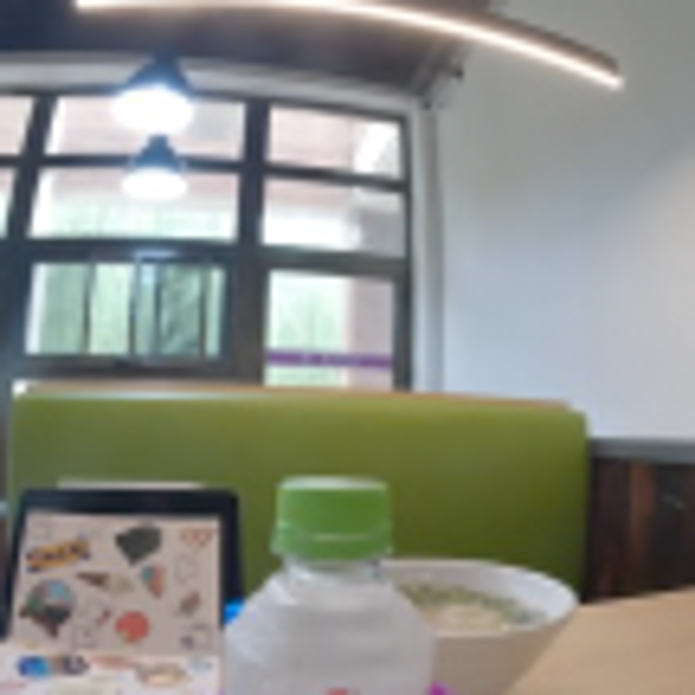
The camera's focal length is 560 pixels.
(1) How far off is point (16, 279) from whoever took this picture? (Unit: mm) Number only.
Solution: 2701
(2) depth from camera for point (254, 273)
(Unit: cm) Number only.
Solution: 314.1
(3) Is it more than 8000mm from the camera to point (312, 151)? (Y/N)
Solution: N.
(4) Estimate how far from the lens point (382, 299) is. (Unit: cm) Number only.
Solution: 338.4
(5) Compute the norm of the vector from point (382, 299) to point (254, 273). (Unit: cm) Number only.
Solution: 77.8
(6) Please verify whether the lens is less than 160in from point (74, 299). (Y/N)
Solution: Y.
